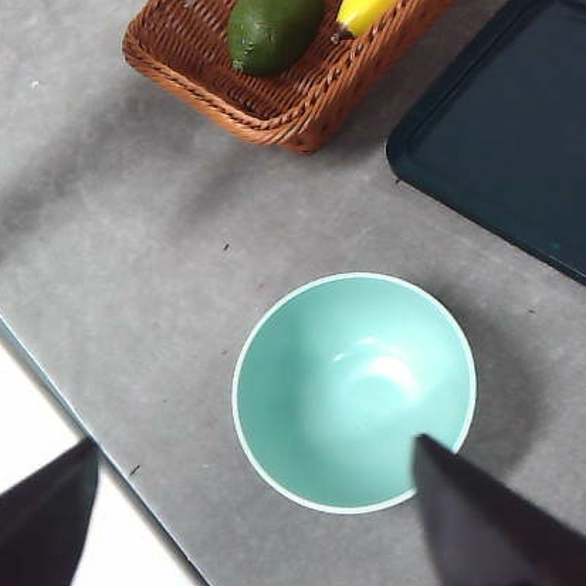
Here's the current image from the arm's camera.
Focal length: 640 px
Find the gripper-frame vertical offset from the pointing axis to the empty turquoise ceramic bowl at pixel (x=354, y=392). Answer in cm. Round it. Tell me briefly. The gripper should go 10 centimeters down.
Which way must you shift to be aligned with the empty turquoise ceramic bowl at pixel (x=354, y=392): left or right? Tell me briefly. From what I can see, right.
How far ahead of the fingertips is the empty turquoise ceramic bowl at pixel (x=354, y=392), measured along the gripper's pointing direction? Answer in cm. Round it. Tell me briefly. Still 21 centimeters.
